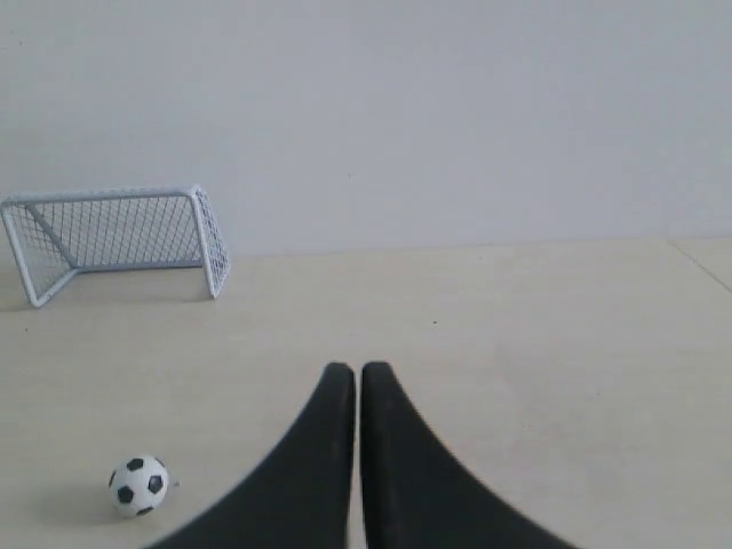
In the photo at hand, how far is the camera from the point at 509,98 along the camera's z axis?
61.2 centimetres

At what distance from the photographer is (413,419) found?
9.2cm

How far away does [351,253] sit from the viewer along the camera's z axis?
69.6 centimetres

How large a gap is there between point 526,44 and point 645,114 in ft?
0.52

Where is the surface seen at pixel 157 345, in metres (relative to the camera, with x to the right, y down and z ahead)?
(-0.195, 0.090, 0.535)

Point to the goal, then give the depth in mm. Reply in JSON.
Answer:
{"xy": [116, 235], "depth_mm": 668}

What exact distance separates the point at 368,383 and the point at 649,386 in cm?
41.6

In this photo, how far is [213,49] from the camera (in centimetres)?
59.1

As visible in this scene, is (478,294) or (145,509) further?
(478,294)

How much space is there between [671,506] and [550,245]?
0.38 metres

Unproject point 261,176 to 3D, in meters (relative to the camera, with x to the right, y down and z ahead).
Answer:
(-0.120, -0.086, 0.654)

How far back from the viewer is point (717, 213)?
672mm

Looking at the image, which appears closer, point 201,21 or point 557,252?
point 201,21

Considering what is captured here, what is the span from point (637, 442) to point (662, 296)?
0.22 m

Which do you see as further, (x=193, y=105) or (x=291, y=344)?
(x=193, y=105)

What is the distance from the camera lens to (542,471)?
0.37m

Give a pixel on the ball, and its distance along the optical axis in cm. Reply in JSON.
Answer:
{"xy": [141, 486], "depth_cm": 34.7}

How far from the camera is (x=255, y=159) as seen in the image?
0.64 meters

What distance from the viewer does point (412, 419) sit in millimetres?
92
